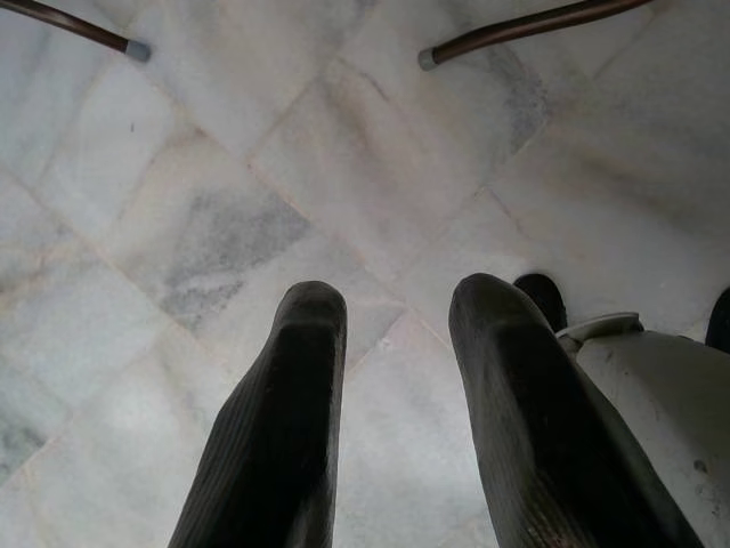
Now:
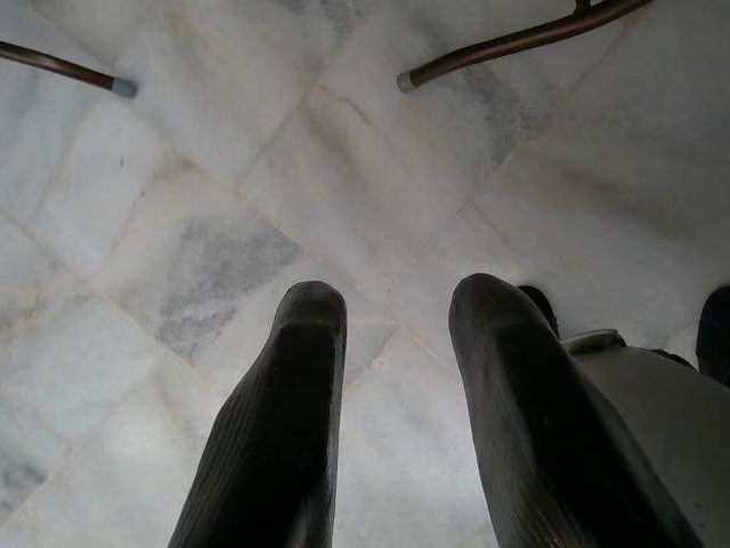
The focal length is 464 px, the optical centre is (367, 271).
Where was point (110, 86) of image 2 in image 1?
[123, 48]
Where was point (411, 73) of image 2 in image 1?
[433, 50]
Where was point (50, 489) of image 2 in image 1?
[49, 453]
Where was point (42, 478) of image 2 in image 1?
[42, 442]
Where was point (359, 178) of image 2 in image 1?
[374, 156]
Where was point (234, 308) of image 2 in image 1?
[240, 282]
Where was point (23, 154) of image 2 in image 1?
[31, 115]
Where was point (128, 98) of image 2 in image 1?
[141, 62]
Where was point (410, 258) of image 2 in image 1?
[421, 240]
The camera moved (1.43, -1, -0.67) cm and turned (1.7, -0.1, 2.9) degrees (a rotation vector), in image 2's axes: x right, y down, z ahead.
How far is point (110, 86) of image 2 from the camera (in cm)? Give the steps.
Same point in image 1: (123, 48)
Lens distortion: small
Without the rotation = (123, 48) rotated by (-1.7, 0.1, -2.9) degrees = (117, 77)
Disparity in y = 77 - 86 = -9 px, too small to triangulate
Depth by eye ≈ 70.0 cm
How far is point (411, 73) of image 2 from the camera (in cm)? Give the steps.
Same point in image 1: (433, 50)
Lens distortion: small
Without the rotation = (433, 50) rotated by (-1.7, 0.1, -2.9) degrees = (422, 64)
Disparity in x = 422 - 411 = 11 px
Pixels from centre = 422 - 367 = 55 px
Depth = (focal length · move right - pixels from centre · move ahead) / disparity = (464 · 1.43 - 55 · (-0.67)) / 11 = (663.52 - (-36.85)) / 11 = 700.37 / 11 = 63.7 cm
